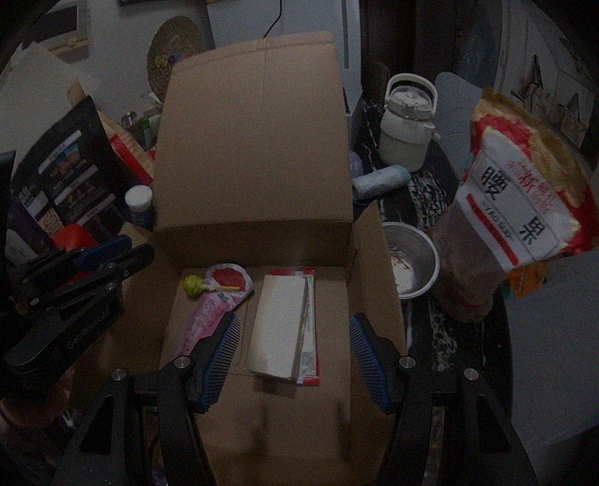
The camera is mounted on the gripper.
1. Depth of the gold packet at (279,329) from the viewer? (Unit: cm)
20.5 centimeters
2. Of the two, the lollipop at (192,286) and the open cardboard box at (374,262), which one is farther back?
the lollipop
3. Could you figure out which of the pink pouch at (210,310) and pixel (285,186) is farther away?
the pink pouch at (210,310)
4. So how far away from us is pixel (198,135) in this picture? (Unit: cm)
22.2 centimeters
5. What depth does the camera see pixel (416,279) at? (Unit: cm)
25.8 centimeters
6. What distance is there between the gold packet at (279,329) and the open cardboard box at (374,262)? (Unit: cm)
10.4 centimeters
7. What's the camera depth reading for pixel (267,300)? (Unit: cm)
22.1 centimeters
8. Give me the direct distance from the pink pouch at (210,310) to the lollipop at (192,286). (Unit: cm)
4.4 centimeters
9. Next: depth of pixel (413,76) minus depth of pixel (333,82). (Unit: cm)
8.3 centimeters
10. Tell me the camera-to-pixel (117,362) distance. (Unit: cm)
16.2 centimeters
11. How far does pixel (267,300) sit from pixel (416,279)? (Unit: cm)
18.3 centimeters
